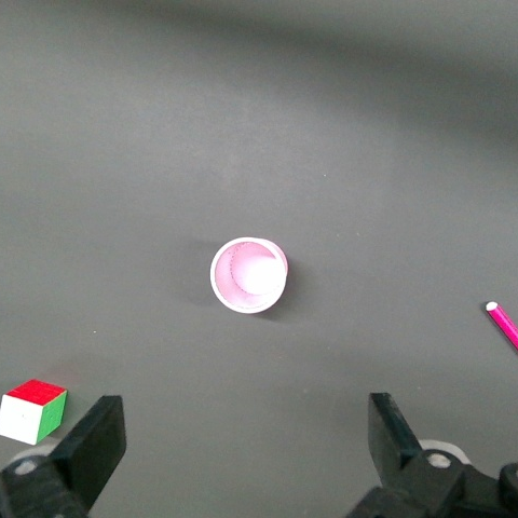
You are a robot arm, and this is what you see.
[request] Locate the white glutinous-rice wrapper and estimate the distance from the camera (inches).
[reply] No white glutinous-rice wrapper in view, so I can't say.
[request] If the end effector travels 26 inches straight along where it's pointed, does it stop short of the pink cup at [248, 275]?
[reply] No.
